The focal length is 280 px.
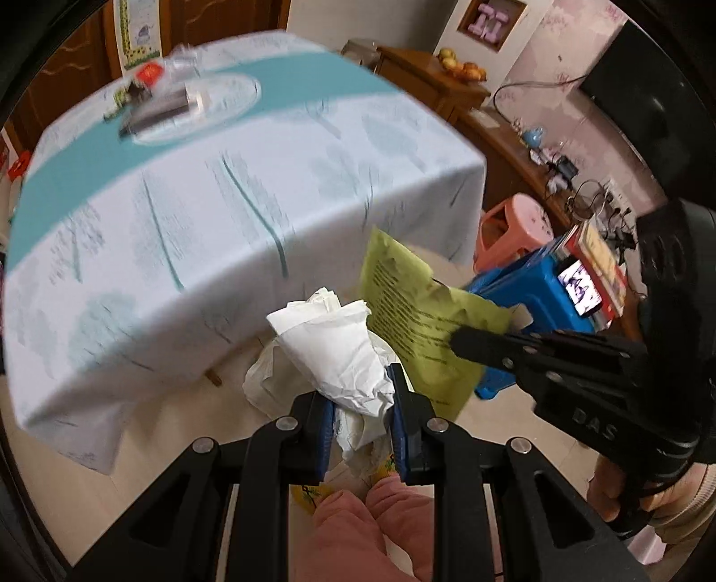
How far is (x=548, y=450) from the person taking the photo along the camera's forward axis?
90.4 centimetres

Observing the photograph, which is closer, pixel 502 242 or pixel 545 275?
pixel 545 275

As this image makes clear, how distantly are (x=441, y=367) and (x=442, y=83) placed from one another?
4.197 ft

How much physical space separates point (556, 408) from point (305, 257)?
0.738 ft

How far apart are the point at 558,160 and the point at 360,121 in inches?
47.74

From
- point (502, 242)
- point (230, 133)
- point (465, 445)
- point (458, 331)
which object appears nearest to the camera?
point (465, 445)

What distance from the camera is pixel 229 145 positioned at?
0.802ft

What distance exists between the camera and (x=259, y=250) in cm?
20.9

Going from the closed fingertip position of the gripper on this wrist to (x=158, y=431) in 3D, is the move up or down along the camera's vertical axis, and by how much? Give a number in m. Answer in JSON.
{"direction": "down", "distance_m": 0.363}

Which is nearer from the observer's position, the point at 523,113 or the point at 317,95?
the point at 317,95

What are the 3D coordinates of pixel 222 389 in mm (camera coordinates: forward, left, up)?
(734, 402, -258)

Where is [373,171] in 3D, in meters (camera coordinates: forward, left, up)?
(0.268, -0.019, 0.139)

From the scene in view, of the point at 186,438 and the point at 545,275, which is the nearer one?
the point at 545,275

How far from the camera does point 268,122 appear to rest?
10.58 inches

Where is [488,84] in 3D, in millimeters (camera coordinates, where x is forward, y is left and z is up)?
(1041, -740, 1221)

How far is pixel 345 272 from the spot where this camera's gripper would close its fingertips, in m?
0.231

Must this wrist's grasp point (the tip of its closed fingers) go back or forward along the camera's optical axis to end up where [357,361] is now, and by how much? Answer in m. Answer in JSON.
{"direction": "back", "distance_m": 0.024}

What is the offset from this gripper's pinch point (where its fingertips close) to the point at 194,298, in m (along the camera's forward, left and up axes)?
(0.058, 0.125, 0.038)

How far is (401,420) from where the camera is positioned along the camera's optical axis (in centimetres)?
8.4

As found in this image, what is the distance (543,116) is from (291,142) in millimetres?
1511

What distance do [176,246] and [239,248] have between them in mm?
59

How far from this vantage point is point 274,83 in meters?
0.310

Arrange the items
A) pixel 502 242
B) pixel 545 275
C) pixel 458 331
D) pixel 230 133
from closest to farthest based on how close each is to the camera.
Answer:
1. pixel 458 331
2. pixel 230 133
3. pixel 545 275
4. pixel 502 242

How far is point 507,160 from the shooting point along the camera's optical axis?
0.993 meters

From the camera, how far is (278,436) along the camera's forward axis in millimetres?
71

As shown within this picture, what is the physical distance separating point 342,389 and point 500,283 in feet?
2.414

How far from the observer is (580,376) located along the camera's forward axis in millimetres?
85
